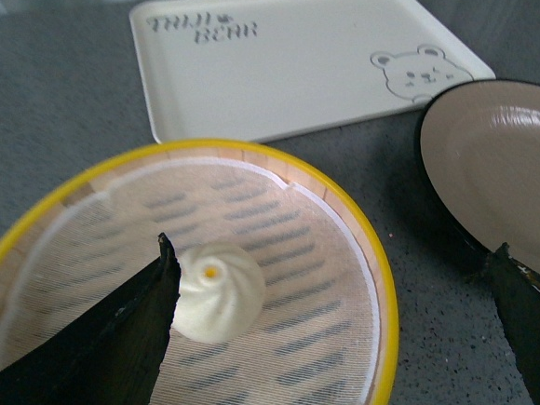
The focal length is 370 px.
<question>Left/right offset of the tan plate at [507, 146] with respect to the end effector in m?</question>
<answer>0.18 m to the right</answer>
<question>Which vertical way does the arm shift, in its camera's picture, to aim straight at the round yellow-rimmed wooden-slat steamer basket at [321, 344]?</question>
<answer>down</answer>
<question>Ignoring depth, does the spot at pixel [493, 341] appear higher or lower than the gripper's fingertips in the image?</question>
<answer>lower</answer>
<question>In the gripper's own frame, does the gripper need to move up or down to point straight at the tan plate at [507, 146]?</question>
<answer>down</answer>
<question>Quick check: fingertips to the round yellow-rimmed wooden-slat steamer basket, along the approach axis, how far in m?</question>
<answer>0.06 m</answer>
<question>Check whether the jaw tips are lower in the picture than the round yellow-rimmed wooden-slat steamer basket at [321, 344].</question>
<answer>no</answer>
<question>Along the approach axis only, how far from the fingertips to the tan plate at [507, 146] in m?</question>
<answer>0.23 m</answer>
